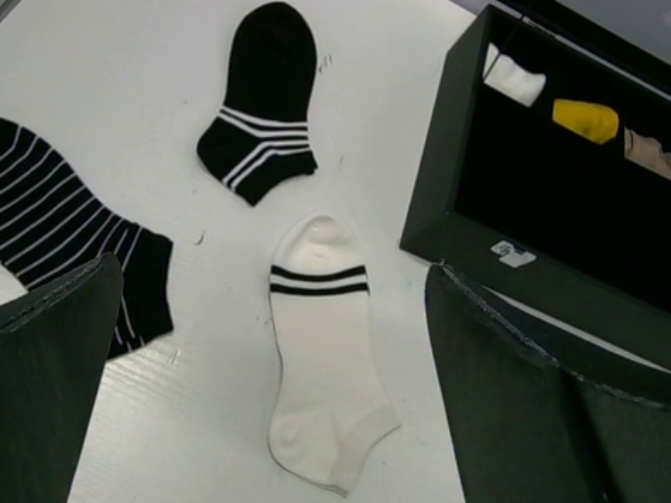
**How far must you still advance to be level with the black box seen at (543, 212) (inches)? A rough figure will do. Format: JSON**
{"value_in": 9}

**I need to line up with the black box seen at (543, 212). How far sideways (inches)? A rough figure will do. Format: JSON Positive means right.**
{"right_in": 9}

